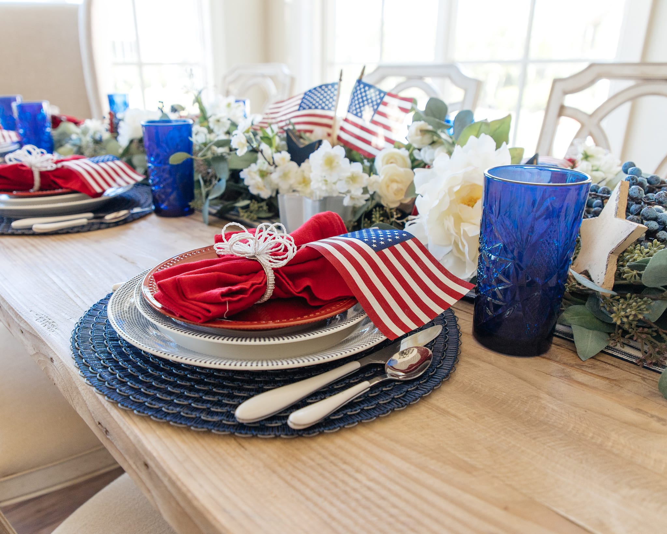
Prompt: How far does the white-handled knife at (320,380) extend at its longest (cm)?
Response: 20.0

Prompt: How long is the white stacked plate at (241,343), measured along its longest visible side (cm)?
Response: 26.5

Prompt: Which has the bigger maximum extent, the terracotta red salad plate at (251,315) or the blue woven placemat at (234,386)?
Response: blue woven placemat

